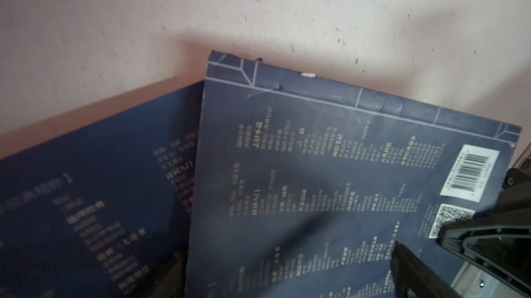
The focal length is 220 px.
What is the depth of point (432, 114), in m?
0.120
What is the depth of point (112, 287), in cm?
8.6
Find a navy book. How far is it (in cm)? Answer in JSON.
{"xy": [335, 169], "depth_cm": 11.2}
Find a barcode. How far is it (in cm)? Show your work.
Location: (468, 176)
Edge pixels: (459, 197), (480, 147)
Span in pixels = sqrt((480 - 459)^2 + (197 - 147)^2) = 54 px
Physical span ≈ 3.4 cm
Distance = focal length * physical span / span in pixels = 220 * 3.4 / 54 = 13.9 cm
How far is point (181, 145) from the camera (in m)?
0.095
